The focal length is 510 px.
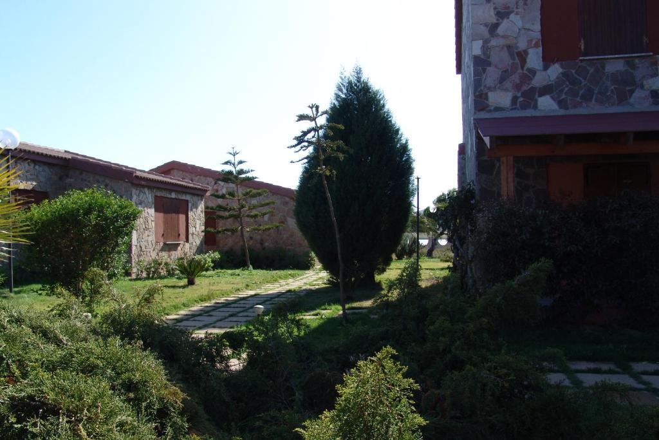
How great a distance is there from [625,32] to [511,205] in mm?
3495

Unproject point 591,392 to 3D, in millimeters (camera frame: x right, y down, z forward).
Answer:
(1352, 888, 2646)

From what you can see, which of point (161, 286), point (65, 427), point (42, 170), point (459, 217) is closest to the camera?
point (65, 427)

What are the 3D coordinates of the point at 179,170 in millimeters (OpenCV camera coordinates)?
(-5290, -1752, 18109)

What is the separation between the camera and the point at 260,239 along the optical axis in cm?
1777

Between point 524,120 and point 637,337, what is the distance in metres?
3.03

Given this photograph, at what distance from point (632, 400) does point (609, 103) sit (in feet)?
20.1

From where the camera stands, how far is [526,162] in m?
7.45

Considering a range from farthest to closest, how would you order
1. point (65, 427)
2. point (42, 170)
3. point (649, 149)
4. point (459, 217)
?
point (42, 170), point (459, 217), point (649, 149), point (65, 427)

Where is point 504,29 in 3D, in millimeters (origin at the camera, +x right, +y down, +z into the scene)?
(2633, -2860, 7691)

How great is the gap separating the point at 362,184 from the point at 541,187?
3156mm

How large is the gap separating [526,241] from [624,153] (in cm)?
183

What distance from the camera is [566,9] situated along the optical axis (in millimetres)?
7477

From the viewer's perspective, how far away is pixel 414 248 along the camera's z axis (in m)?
21.0

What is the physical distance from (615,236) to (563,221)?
543mm

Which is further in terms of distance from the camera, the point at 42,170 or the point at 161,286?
the point at 42,170

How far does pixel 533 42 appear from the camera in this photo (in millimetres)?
7594

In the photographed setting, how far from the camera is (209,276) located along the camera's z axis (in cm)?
1347

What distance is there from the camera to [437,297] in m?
3.73

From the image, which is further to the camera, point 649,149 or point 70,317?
point 649,149

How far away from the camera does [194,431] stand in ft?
7.68

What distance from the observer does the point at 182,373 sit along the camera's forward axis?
3.04 meters

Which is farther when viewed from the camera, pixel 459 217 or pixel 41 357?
pixel 459 217
